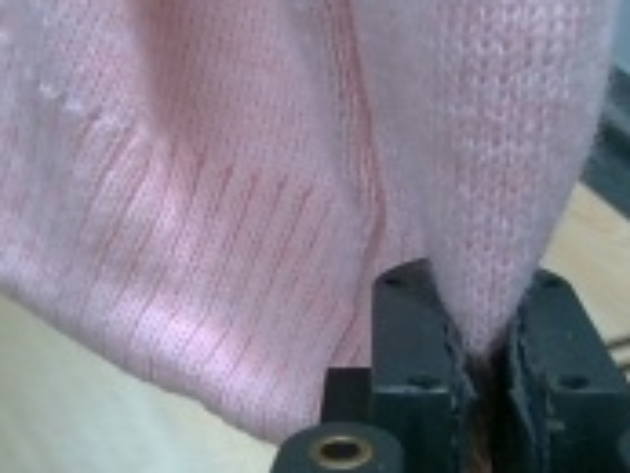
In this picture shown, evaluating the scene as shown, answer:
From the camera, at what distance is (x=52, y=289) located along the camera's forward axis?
0.157 metres

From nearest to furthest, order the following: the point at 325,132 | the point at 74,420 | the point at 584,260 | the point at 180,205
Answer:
1. the point at 325,132
2. the point at 180,205
3. the point at 74,420
4. the point at 584,260

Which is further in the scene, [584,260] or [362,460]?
[584,260]

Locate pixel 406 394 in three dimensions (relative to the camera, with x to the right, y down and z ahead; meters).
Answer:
(0.009, 0.015, 0.076)

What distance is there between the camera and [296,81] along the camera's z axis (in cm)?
12.6

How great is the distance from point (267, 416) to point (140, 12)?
7.4cm

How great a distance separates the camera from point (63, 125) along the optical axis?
136 mm

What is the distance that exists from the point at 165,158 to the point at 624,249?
1.208 feet

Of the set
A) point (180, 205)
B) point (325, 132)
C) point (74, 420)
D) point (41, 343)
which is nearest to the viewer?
point (325, 132)

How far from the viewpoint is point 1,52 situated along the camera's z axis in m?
0.141

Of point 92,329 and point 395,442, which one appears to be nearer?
point 395,442

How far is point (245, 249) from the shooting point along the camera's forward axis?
14.4 centimetres

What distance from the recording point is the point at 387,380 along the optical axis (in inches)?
3.07

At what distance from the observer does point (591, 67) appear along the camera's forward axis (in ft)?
0.253

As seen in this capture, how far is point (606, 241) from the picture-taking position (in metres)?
0.449

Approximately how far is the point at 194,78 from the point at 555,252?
34.3 cm

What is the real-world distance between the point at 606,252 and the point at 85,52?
1.232ft

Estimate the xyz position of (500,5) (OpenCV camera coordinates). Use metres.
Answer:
(0.018, -0.022, 0.074)

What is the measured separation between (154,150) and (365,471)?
88 millimetres

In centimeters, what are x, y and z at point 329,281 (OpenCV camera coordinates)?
(0.3, 0.8, 13.8)

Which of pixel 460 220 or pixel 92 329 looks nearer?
pixel 460 220

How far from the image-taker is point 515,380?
3.29 inches

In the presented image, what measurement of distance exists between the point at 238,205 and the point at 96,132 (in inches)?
1.03
